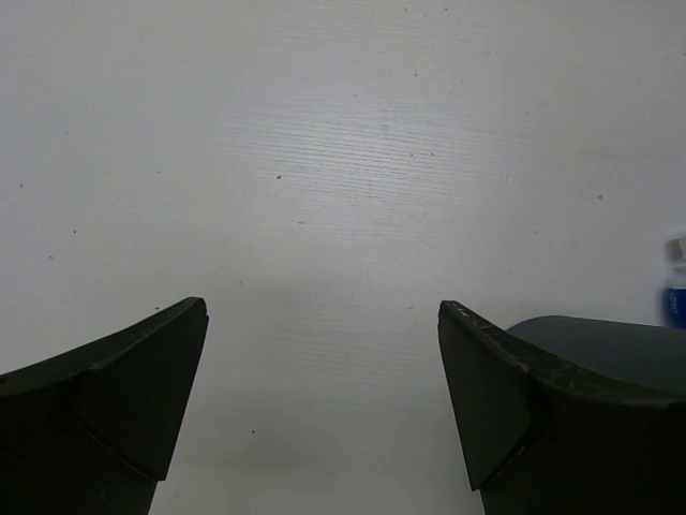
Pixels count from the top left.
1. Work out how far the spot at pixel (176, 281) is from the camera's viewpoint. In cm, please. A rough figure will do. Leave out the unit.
37
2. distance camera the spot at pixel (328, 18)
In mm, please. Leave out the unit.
375
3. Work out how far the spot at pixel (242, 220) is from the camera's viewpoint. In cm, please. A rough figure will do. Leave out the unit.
37
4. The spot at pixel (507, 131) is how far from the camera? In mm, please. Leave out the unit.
381
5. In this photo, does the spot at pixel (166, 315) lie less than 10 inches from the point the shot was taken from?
yes
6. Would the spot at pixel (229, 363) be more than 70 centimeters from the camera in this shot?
no
